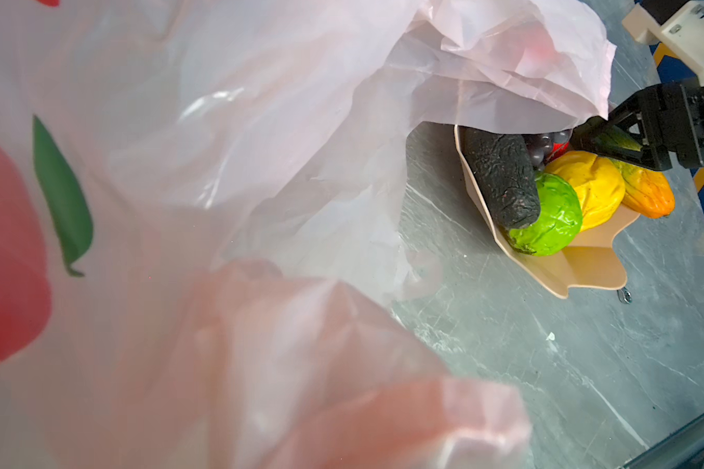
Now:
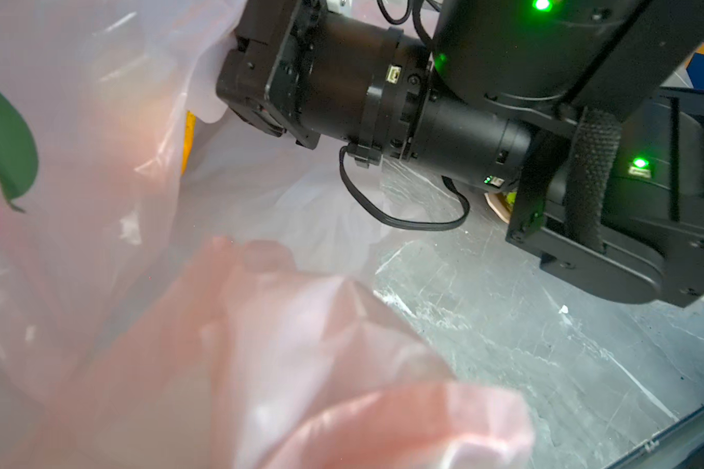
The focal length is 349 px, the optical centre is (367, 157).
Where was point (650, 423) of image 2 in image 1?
[624, 450]
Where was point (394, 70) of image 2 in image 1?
moved
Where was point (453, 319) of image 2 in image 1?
[448, 341]
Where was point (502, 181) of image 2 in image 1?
moved
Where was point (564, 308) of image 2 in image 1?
[551, 335]
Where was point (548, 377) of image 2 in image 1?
[534, 403]
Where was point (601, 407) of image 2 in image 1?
[580, 434]
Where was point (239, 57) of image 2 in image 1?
moved
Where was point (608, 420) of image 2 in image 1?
[586, 447]
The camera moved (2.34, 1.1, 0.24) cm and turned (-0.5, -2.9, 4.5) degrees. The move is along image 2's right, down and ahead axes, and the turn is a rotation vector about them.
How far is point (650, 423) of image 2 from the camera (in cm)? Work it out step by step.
In image 1: (624, 450)
Lens distortion: small, but non-square pixels can throw off triangulation
Depth ≈ 34.6 cm
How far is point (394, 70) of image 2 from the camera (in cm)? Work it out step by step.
In image 1: it moved, so can't triangulate
Depth ≈ 13.8 cm
